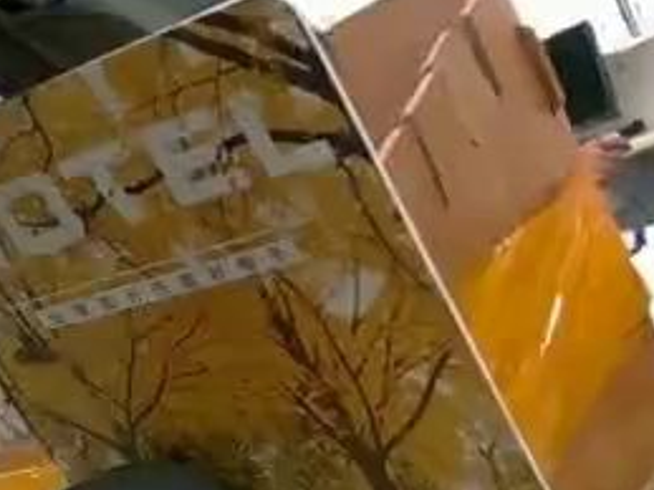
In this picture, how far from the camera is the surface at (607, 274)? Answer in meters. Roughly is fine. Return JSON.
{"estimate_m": 0.29}
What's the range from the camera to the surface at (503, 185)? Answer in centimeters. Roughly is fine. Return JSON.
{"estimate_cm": 26}
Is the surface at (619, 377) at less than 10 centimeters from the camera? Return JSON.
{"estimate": false}
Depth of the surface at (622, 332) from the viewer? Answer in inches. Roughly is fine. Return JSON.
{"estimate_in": 11}
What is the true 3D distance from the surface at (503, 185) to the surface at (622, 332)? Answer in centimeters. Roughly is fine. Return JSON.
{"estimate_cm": 6}
